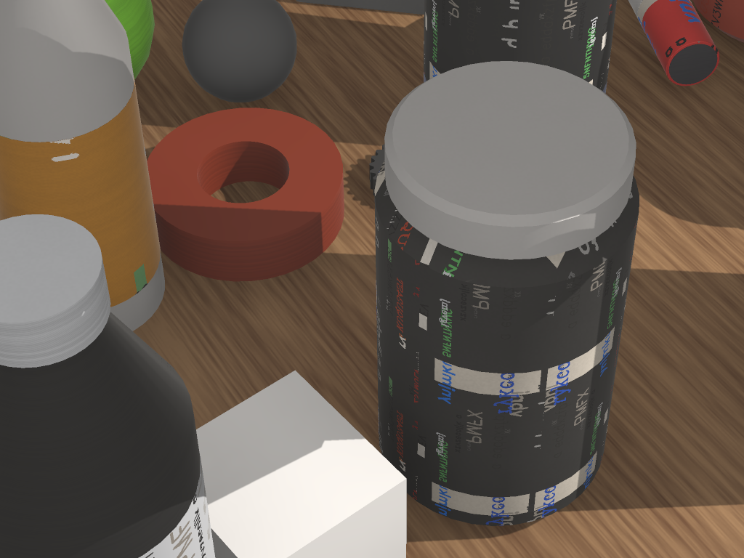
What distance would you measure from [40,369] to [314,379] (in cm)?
20.0

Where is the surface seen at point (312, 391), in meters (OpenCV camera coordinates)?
(-0.017, 0.031, 0.441)

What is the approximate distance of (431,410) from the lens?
1.420 feet

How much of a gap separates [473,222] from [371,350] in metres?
0.144

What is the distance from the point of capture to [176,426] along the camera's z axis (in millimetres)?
342

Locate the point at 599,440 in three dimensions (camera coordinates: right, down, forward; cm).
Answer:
(6.6, 4.7, 46.0)

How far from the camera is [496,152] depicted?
15.53 inches

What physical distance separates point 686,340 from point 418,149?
16.1cm

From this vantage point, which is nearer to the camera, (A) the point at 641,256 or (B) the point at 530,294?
(B) the point at 530,294

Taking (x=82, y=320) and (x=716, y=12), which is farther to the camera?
(x=716, y=12)

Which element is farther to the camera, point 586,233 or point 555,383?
point 555,383

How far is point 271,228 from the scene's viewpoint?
0.530 metres

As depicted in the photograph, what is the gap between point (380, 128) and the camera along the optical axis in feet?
1.949

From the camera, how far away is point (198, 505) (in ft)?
1.181

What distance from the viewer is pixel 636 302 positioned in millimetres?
530

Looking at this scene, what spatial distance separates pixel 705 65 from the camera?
60.3cm

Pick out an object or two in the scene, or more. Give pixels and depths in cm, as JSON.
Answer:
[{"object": "jar", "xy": [501, 287], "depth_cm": 39.0}]

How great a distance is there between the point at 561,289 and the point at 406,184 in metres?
0.046
